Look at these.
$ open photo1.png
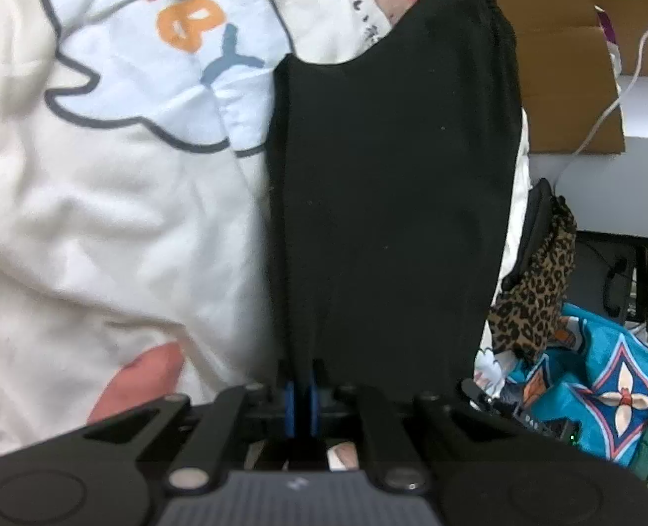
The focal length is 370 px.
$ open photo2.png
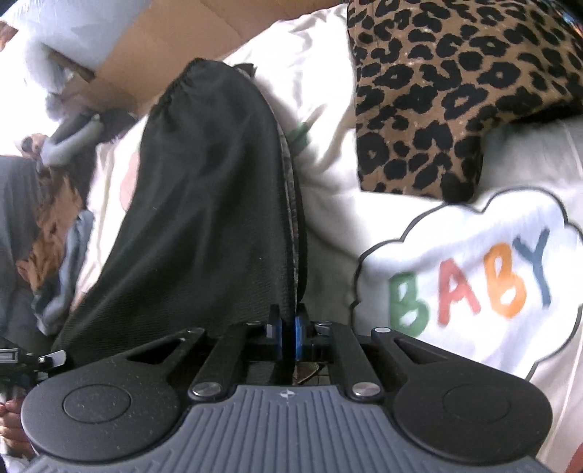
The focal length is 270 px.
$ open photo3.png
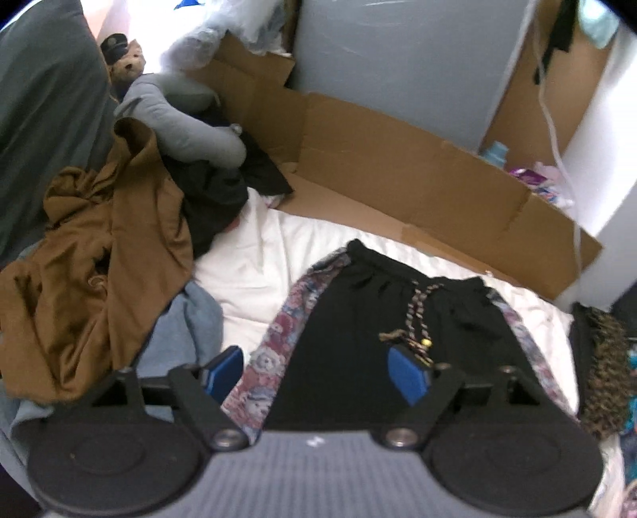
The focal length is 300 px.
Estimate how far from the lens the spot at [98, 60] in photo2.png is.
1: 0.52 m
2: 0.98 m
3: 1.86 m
1
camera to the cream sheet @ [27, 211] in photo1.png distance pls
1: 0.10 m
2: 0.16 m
1
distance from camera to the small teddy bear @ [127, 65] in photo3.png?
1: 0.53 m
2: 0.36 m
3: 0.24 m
2
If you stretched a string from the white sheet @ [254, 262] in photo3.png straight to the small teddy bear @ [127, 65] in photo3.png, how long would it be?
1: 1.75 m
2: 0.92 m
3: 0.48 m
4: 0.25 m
3
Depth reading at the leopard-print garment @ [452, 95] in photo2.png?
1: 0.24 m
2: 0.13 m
2
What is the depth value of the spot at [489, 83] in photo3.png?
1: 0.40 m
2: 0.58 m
1
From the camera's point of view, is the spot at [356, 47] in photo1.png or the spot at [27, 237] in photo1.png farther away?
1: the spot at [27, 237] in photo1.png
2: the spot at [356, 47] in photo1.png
2
